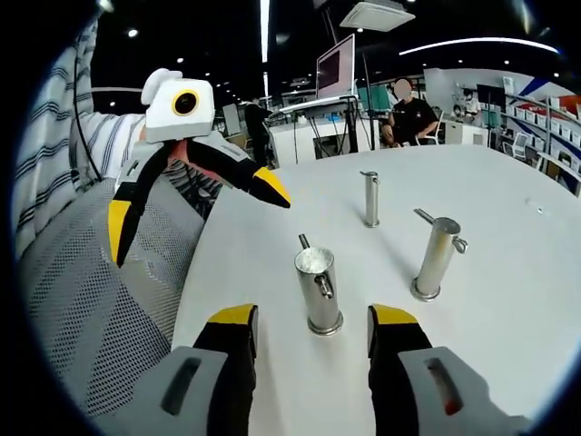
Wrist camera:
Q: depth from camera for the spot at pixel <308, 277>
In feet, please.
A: 0.3 ft.
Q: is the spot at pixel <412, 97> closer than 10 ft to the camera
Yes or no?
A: Yes.
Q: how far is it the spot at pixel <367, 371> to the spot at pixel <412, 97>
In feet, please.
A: 7.4 ft.
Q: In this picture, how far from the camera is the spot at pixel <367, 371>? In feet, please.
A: 0.3 ft.
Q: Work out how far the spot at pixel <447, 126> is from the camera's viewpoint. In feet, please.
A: 7.4 ft.
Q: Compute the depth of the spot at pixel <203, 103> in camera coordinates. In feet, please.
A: 0.5 ft.
